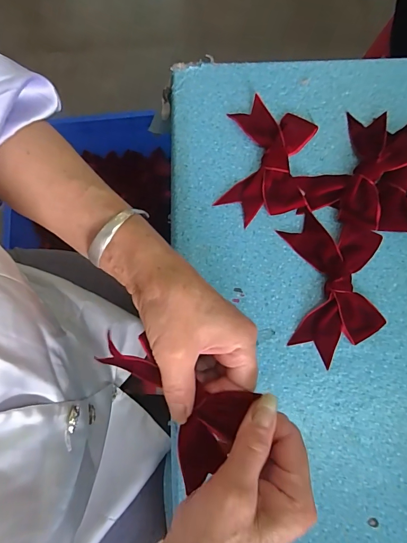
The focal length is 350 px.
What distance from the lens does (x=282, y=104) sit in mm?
402

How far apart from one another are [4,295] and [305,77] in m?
0.39

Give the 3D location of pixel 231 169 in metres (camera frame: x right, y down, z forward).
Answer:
(0.031, -0.110, 0.383)

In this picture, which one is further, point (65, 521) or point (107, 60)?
point (107, 60)

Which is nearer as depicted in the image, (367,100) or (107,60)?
(367,100)

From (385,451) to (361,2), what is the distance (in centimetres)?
190.6

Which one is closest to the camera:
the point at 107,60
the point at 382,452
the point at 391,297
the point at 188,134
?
the point at 382,452

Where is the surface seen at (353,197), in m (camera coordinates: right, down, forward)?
(0.153, -0.076, 0.360)

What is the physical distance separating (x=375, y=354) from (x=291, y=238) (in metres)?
0.14

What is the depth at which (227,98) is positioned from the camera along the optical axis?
15.96 inches

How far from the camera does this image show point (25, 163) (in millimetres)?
267

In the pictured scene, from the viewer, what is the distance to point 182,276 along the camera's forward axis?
23.8cm

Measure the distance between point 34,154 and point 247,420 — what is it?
0.810 feet

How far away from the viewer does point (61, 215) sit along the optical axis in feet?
0.89

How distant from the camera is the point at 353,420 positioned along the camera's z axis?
1.043 feet

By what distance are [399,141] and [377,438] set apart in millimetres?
297

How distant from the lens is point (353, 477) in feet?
1.01

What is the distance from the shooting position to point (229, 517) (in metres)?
0.20

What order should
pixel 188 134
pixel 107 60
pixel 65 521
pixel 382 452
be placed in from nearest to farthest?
pixel 65 521 → pixel 382 452 → pixel 188 134 → pixel 107 60

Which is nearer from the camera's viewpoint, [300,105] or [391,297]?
[391,297]

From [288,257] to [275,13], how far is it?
1856 millimetres

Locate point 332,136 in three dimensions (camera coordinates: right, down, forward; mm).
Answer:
(143, -150, 392)

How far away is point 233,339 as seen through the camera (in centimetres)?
24.4
